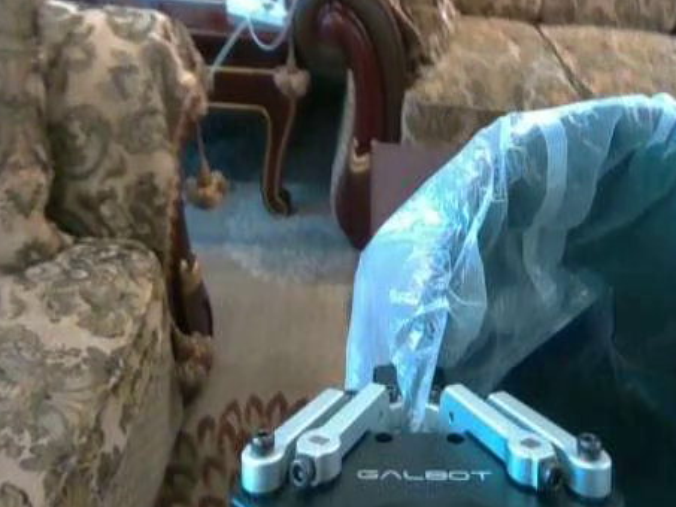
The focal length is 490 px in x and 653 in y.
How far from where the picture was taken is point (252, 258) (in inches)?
59.73

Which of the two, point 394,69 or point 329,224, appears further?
point 329,224

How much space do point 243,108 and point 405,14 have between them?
52.5 centimetres

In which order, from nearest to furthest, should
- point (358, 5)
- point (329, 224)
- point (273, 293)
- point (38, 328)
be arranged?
point (38, 328) < point (358, 5) < point (273, 293) < point (329, 224)

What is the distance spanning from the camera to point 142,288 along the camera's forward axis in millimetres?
810

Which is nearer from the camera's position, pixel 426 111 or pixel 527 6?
pixel 426 111

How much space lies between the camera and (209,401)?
3.970ft

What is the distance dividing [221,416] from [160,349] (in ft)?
1.173

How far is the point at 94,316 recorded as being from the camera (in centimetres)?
76.1

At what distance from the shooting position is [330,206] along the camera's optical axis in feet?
5.474

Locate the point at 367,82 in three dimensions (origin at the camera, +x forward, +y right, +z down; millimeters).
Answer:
(1320, 85, -356)

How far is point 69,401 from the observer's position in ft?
2.196

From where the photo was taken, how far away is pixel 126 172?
2.839 feet

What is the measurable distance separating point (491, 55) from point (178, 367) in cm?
108.1

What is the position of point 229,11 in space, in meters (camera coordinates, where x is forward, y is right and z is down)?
(1.443, -0.320, -0.542)

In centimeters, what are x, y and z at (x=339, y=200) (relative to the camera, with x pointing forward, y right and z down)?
(149.4, 0.9, -12.5)

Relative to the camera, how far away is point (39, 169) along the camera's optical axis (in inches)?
32.54

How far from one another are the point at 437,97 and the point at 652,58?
2.499 ft

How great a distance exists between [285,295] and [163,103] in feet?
2.113

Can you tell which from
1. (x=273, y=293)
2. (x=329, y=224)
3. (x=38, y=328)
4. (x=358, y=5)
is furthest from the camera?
(x=329, y=224)

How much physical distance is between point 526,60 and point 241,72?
0.856m

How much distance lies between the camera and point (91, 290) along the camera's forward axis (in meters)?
0.791

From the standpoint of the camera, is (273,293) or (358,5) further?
(273,293)
